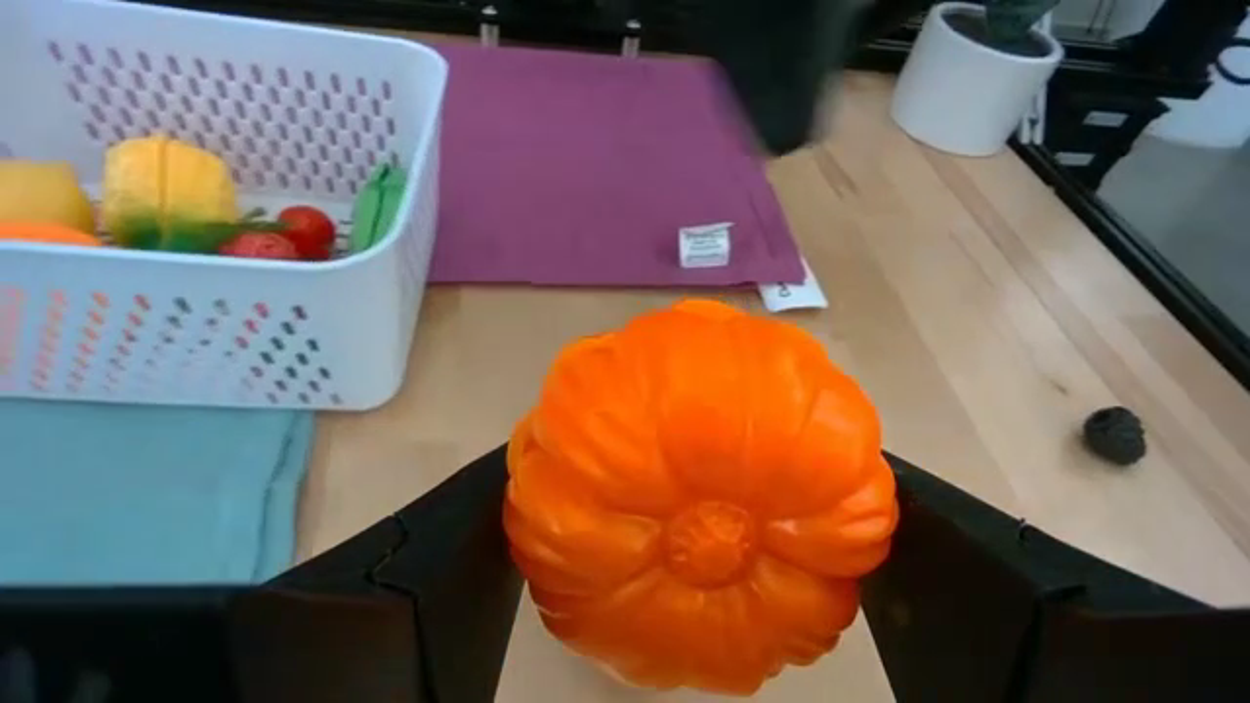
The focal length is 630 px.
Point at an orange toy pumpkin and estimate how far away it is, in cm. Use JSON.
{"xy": [700, 508], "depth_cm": 7.9}
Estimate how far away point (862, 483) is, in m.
0.078
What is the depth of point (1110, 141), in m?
0.630
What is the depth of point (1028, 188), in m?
0.456
